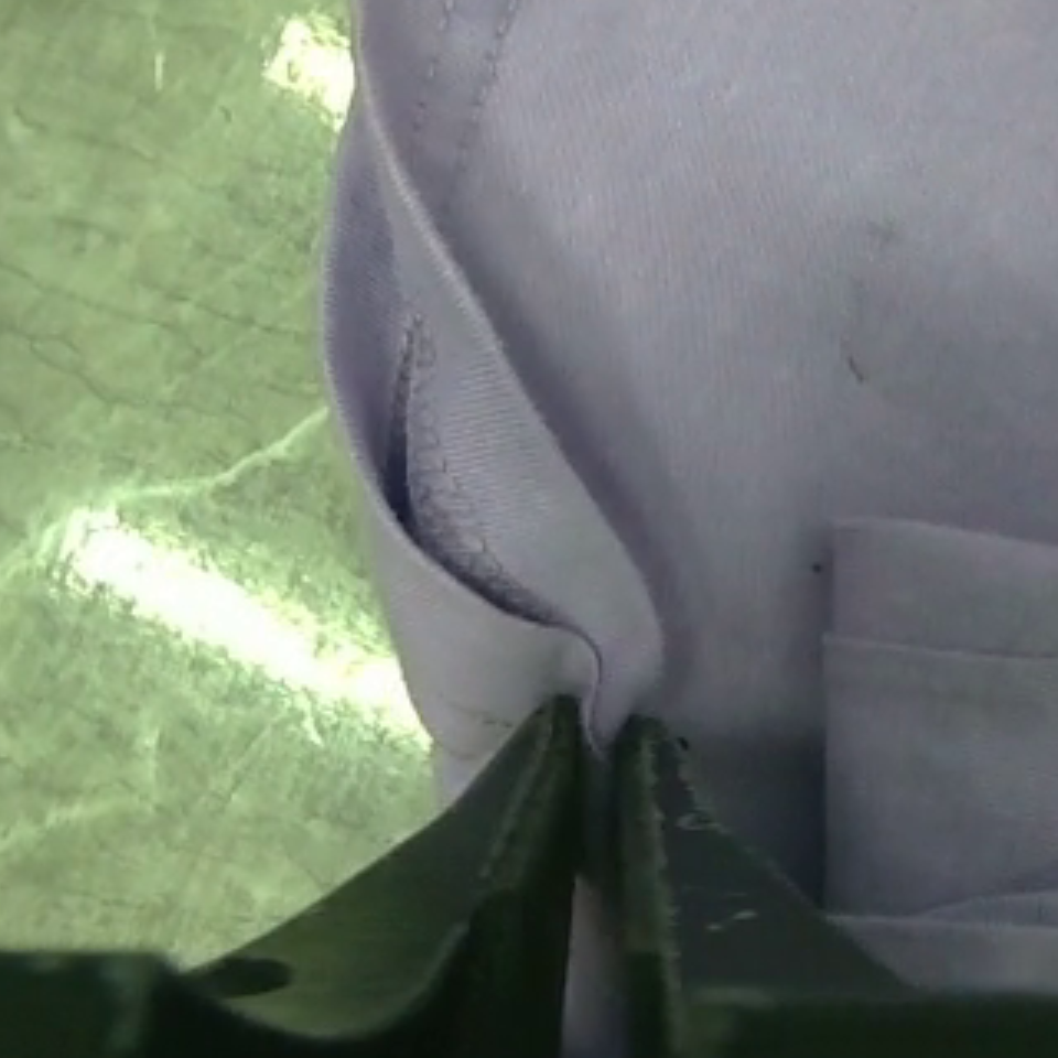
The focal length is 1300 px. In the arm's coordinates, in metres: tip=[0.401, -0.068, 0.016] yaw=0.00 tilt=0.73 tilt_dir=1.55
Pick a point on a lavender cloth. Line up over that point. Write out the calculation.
Lavender cloth: at (1019, 305)
Going straight down, the gripper lands at: (599, 733)
Gap right in the picture ≈ 0.045 m
Gap up in the picture ≈ 0.049 m
Picture right, in the arm's axes = (cos(yaw), sin(yaw)) = (cos(0.00), sin(0.00)) = (1.000, 0.000)
Picture up, in the arm's axes = (-sin(yaw), cos(yaw)) = (0.000, 1.000)
Move = gap right × picture right + gap up × picture up = 0.045 × (1.000, 0.000) + 0.049 × (0.000, 1.000) = (0.045, 0.049) m
Target = tip + move = (0.401, -0.068) + (0.045, 0.049) = (0.446, -0.019) m
Distance to move = √(0.045² + 0.049²) = 0.067 m
Already lined up (within 0.02 m)? 0.067 ≥ 0.02, so no
